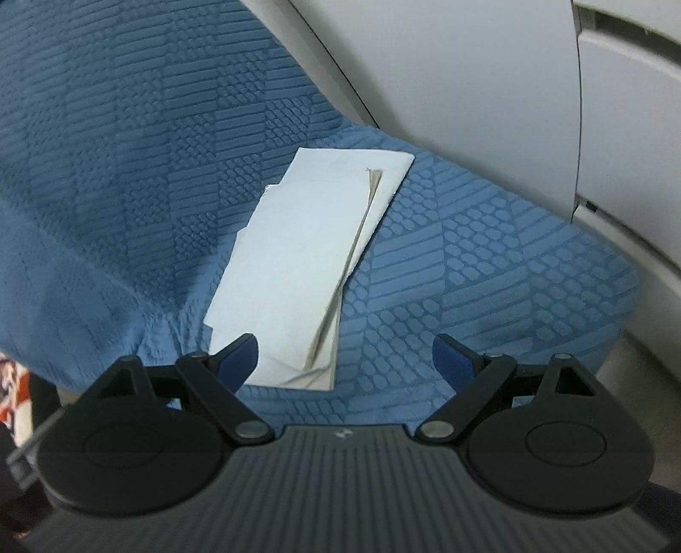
Operator: please estimate depth for the pale grey panelled wall near 490,85
Answer in a sentence.
Robot: The pale grey panelled wall near 490,85 appears at a camera distance of 252 mm.
Operator: whether the papers near 298,255 is farther from the viewer than the spot at pixel 447,252
Robot: Yes
Operator: which of the spot at pixel 419,324 and the spot at pixel 329,276 does the camera see from farther away
Answer in a sentence.
Robot: Comparing how far the spot at pixel 419,324 and the spot at pixel 329,276 are from the camera, the farther is the spot at pixel 329,276.
Operator: distance the pale grey panelled wall near 490,85 and the papers near 298,255
Answer in a sentence.
Robot: The estimated distance from the papers near 298,255 to the pale grey panelled wall near 490,85 is 257 mm.
Operator: How far from the camera would you say the spot at pixel 155,204 is? Answer in a sentence.
Robot: Seen from the camera, the spot at pixel 155,204 lies at a depth of 327 mm.
Operator: Can you estimate how far the spot at pixel 329,276 is from the spot at pixel 419,324? Answer in a sentence.
Robot: Measured in 3D, the distance from the spot at pixel 419,324 to the spot at pixel 329,276 is 93 mm.
Operator: Of the spot at pixel 293,274 and the spot at pixel 290,167, which lies nearer to the camera? Answer in a sentence.
Robot: The spot at pixel 293,274 and the spot at pixel 290,167 differ in depth, and the closer of them is the spot at pixel 293,274.
Operator: What's the z-distance of the spot at pixel 463,68 from the camera? Answer in a sentence.
Robot: Looking through the camera, the spot at pixel 463,68 is about 258 mm away.
